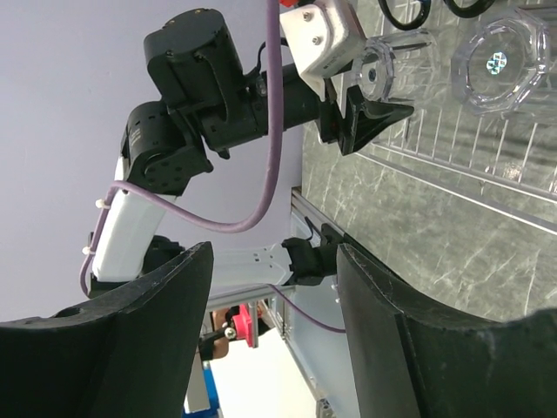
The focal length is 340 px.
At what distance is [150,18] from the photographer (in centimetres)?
68.1

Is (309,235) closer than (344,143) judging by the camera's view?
No

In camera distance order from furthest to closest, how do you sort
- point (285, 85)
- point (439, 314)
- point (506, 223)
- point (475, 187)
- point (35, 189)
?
1. point (35, 189)
2. point (475, 187)
3. point (506, 223)
4. point (285, 85)
5. point (439, 314)

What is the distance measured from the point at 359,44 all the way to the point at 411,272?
0.381 metres

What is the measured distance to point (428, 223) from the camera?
47.9 centimetres

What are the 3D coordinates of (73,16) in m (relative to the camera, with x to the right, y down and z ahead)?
(-0.398, -0.358, 0.636)

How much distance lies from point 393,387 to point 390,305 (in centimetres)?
1.7

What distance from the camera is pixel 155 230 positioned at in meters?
0.398

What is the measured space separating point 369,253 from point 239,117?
41.5 centimetres

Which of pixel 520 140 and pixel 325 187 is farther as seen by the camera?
pixel 325 187

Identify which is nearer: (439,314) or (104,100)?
(439,314)

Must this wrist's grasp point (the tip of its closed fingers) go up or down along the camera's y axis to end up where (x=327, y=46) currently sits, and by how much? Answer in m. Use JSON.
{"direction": "up", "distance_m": 0.127}

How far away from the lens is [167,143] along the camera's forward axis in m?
0.302

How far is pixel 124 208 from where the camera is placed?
35.4cm

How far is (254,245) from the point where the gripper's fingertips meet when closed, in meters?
0.825

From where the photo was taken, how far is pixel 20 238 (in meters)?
0.735

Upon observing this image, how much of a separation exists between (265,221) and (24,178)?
21.82 inches

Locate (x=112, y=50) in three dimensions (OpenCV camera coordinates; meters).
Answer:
(-0.345, -0.314, 0.677)

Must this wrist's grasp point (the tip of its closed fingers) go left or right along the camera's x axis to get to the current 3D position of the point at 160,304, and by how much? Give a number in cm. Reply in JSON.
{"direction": "left", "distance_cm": 2.7}

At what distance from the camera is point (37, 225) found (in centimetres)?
73.9

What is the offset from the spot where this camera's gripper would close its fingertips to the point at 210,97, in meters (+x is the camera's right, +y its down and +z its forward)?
(-0.057, -0.109, 0.134)

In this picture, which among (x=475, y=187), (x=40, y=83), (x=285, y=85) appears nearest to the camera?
(x=285, y=85)

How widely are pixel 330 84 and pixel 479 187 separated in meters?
0.232

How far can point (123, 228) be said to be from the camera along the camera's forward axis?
379 mm

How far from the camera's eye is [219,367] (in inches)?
72.11

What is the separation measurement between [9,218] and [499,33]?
88.4 centimetres

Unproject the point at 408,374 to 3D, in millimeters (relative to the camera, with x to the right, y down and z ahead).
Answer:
(23, 31, 62)
